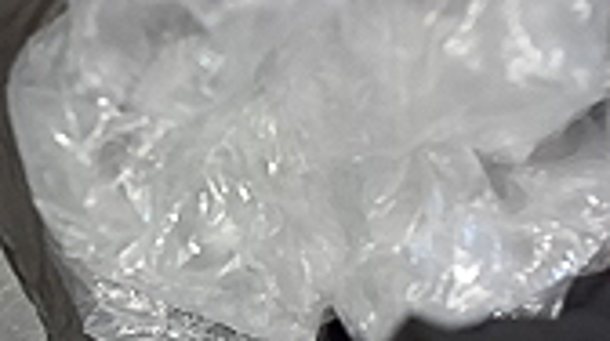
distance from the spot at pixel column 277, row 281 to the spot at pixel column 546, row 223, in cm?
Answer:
11 cm
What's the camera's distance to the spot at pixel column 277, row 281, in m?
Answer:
0.14 m
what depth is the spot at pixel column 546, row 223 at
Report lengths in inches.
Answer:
5 in
